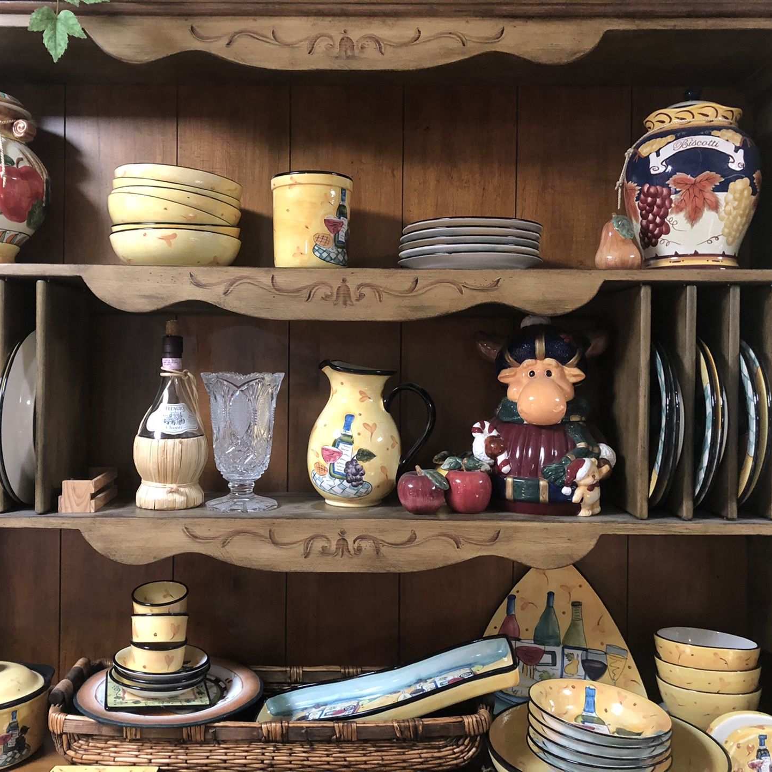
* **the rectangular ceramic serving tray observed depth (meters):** 1.58
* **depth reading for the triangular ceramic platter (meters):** 1.68
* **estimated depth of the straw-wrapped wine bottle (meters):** 1.52
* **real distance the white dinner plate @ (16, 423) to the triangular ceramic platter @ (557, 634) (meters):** 0.96
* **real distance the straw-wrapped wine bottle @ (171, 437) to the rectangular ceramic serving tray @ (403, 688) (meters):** 0.55
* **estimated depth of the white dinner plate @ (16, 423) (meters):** 1.50
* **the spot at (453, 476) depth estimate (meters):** 1.50
